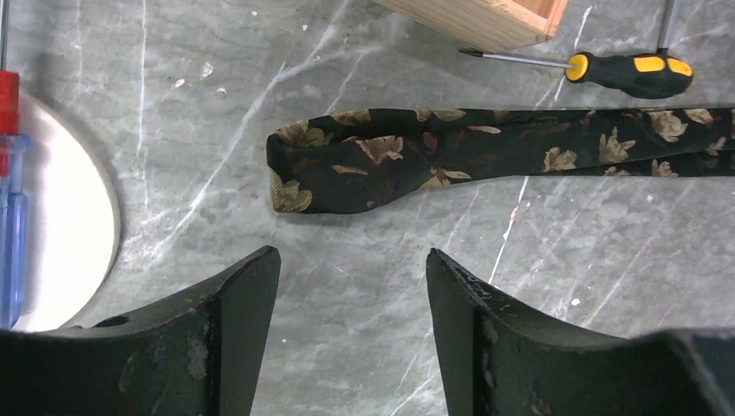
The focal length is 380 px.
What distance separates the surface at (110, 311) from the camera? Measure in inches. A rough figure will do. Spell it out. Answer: Seven inches
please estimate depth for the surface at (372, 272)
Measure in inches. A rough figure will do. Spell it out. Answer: Nine inches
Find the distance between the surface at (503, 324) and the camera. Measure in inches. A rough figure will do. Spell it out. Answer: Three inches
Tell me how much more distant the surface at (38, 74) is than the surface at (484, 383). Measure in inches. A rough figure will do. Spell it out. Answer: Three inches
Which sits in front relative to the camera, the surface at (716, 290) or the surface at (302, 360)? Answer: The surface at (302, 360)
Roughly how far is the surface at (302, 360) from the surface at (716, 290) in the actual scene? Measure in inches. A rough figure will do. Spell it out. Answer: Fifteen inches
